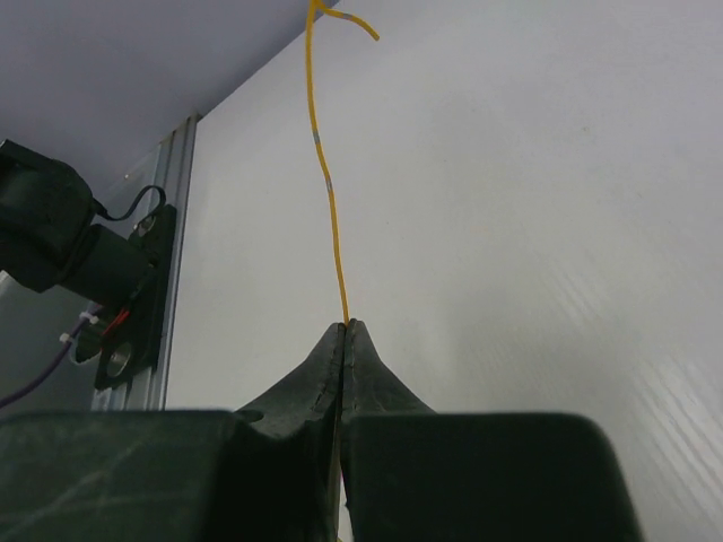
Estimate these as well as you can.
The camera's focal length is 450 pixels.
From where the picture was taken, the point at (634, 491) is about 144 mm away.
Between the point at (277, 149) and the point at (562, 111), the one more in the foreground is the point at (562, 111).
Of the point at (125, 519) and the point at (435, 405), the lower depth value goes to the point at (125, 519).
In the real scene, the point at (261, 139) and the point at (435, 405) are separated by 336 mm, point to point.
